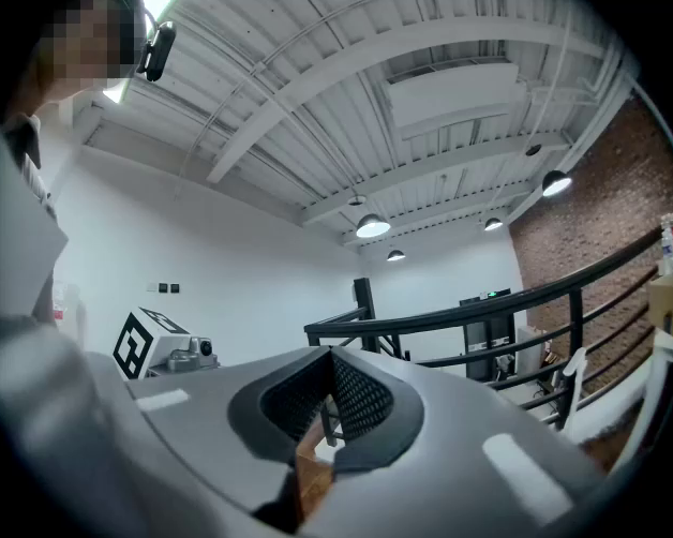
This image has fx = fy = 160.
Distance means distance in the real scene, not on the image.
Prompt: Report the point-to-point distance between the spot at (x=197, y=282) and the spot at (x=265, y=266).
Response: Approx. 0.99 metres.

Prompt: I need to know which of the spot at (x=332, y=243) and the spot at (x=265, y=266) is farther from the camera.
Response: The spot at (x=332, y=243).

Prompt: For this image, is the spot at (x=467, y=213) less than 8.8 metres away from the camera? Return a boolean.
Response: True

